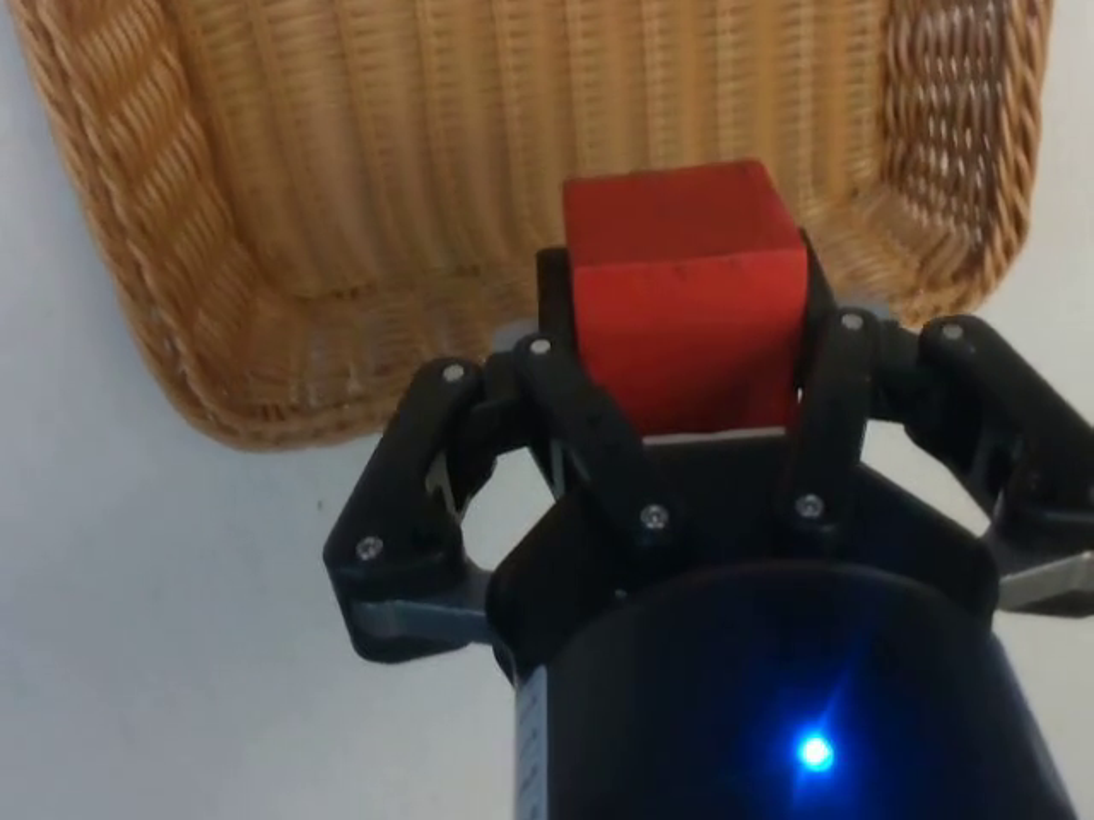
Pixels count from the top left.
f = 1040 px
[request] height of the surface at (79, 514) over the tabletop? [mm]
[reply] 0
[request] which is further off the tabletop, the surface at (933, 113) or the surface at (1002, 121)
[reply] surface at (1002, 121)
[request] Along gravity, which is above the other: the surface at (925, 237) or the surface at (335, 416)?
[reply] surface at (335, 416)
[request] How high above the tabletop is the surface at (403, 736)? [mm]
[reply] 0
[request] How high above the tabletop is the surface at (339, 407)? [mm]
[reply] 64
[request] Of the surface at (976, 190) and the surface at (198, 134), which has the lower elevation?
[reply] surface at (198, 134)
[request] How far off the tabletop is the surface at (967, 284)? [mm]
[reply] 67
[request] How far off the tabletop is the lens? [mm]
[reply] 367
